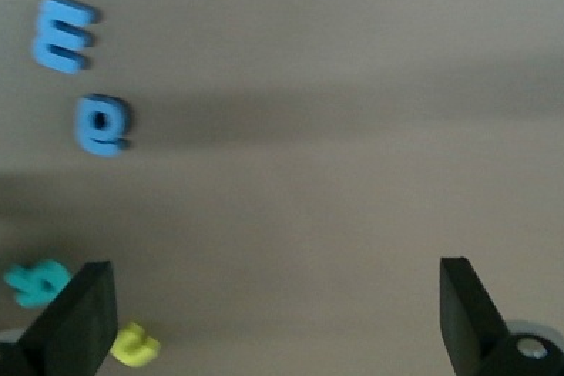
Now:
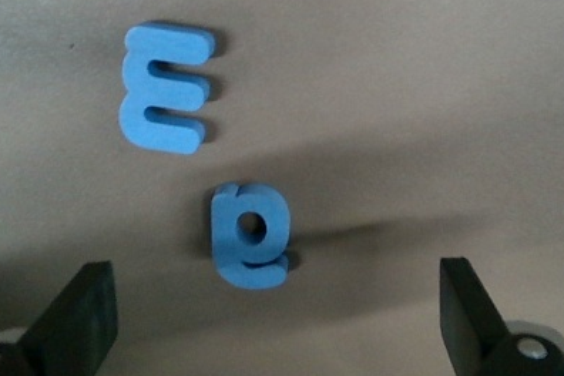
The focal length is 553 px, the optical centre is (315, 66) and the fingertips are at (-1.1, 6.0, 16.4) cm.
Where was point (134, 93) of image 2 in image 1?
[41, 34]
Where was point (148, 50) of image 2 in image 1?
[53, 13]
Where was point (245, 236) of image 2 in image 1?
[95, 124]
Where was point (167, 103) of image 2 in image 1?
[60, 43]
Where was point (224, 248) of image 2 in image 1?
[80, 128]
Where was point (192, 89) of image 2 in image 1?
[78, 38]
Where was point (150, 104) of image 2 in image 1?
[49, 42]
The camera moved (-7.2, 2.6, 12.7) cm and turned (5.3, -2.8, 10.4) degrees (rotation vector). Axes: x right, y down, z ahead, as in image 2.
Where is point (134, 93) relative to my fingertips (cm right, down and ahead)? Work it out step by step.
In image 1: (41, 34)
Lens distortion: too large to triangulate
Depth ≈ 15.5 cm
Right of the camera = (x − centre x) × depth / focal length = (134 − 315) × 15.5 / 553 = -5.1 cm
Down from the camera = (y − centre y) × depth / focal length = (93 − 66) × 15.5 / 553 = 0.8 cm
From the fingertips = (right, down, depth) − fingertips = (-5.1, 0.8, 15.5) − (-1.1, 6.0, 16.4) = (-4.0, -5.2, -0.9) cm
Is that point where the fingertips would close? no
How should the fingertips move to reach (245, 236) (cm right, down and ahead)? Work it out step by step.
In image 1: (95, 124)
Lens distortion: small
Without the rotation = (95, 124) rotated by (-5.3, 2.8, -10.4) degrees = (141, 211)
Parallax in x = 141 − 245 = -104 px
Pixels from centre = 141 − 315 = -174 px
Depth = (focal length × move right − pixels from centre × move ahead) / parallax = (553 × (-7.2) − (-174) × 12.7) / (-104) = (-3981.6 − (-2209.8)) / (-104) = -1771.8 / (-104) = 17.0 cm
Right of the camera = (x − centre x) × depth / focal length = (245 − 315) × 17.0 / 553 = -2.2 cm
Down from the camera = (y − centre y) × depth / focal length = (236 − 66) × 17.0 / 553 = 5.2 cm
From the fingertips = (right, down, depth) − fingertips = (-2.2, 5.2, 17.0) − (-1.1, 6.0, 16.4) = (-1.1, -0.8, 0.6) cm
Is that point where the fingertips would close? maybe
